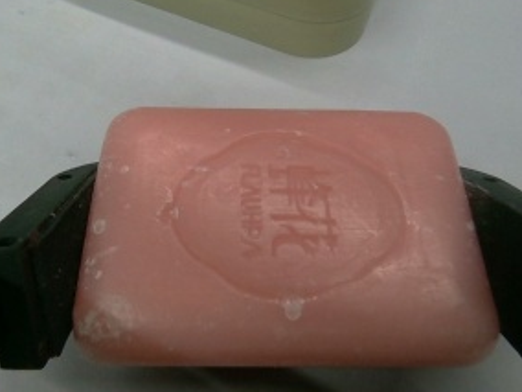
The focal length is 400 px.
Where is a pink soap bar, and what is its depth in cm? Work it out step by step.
Position in the image: (282, 253)
Endpoints: (87, 237), (475, 237)
Size in pixels = 475 - 87 = 388 px
True size ≈ 7.0 cm
Depth = focal length * true size / size in pixels = 400 * 7.0 / 388 = 7.2 cm
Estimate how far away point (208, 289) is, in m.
0.065
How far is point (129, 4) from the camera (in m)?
0.141
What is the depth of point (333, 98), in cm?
12.4
